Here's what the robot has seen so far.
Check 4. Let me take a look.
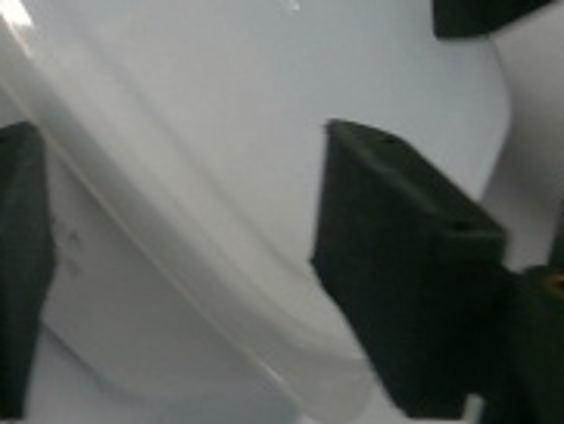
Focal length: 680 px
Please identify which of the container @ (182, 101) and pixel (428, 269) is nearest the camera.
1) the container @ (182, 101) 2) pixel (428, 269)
2
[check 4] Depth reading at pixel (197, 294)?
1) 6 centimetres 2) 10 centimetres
2
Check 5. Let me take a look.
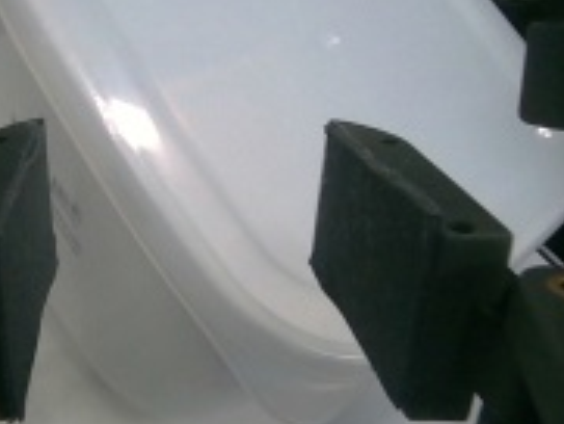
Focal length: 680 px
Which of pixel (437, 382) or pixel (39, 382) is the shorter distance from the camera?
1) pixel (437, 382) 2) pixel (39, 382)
1
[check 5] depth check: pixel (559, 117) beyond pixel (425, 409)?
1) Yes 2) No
1
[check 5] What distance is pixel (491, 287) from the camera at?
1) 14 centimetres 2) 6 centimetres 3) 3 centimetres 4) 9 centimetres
4
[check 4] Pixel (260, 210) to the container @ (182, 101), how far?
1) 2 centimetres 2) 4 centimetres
1
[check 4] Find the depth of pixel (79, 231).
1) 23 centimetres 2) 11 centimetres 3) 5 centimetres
2
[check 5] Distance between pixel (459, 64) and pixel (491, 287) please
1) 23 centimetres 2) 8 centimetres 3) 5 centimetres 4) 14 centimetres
1
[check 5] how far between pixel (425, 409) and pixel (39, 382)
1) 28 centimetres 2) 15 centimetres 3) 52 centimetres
1
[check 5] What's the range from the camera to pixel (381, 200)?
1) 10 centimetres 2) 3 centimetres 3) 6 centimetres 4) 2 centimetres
1
